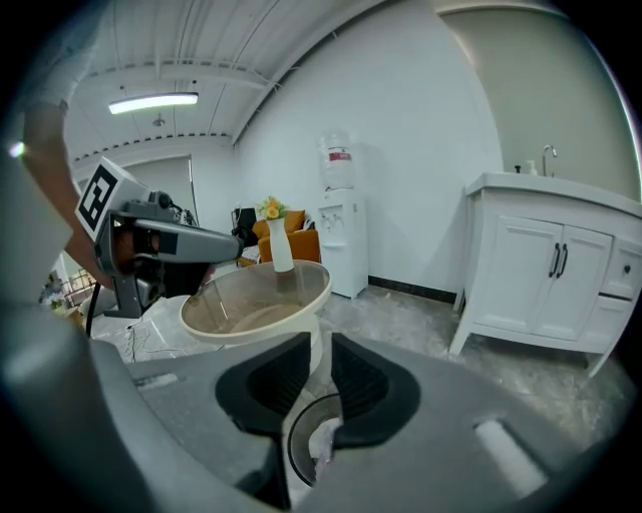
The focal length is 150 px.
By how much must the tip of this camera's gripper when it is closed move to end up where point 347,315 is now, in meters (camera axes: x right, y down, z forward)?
(0.194, 0.365, 0.936)

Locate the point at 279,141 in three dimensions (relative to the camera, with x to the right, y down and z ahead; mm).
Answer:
(-615, -1684, 1849)

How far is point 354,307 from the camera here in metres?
1.124

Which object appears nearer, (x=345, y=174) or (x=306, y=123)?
(x=345, y=174)

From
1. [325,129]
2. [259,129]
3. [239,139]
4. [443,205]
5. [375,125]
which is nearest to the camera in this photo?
[443,205]

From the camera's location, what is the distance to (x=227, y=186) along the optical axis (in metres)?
3.111

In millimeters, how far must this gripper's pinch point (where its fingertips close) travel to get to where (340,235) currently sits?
1056

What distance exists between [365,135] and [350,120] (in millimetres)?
239

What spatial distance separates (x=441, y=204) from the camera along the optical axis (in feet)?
2.680

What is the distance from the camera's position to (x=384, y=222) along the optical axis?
1.161m

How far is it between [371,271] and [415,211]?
0.647m

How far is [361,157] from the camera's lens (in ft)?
3.697

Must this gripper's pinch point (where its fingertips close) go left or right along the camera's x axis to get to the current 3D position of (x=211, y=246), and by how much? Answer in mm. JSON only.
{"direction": "left", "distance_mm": 92}

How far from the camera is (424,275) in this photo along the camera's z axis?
102.3 centimetres

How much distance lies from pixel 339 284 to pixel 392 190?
0.862 m

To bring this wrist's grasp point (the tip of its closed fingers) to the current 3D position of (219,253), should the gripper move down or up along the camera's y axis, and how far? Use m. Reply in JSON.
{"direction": "up", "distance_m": 0.056}

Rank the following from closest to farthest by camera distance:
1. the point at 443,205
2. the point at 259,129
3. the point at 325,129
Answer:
the point at 443,205 < the point at 325,129 < the point at 259,129

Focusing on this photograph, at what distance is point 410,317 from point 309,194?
158.1 centimetres

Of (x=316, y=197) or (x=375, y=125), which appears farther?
(x=316, y=197)

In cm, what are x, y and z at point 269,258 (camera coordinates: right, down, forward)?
(-49.9, 0.8, 140.1)

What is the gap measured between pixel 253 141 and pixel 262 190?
3.578 ft

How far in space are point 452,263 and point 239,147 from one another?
176.53 inches

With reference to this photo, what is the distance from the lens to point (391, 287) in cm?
125.4

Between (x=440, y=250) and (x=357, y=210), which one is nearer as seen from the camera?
(x=440, y=250)

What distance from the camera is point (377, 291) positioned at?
4.196 ft

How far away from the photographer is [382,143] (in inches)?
37.90

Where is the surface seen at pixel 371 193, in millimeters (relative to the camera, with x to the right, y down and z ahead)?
(415, -527, 1169)
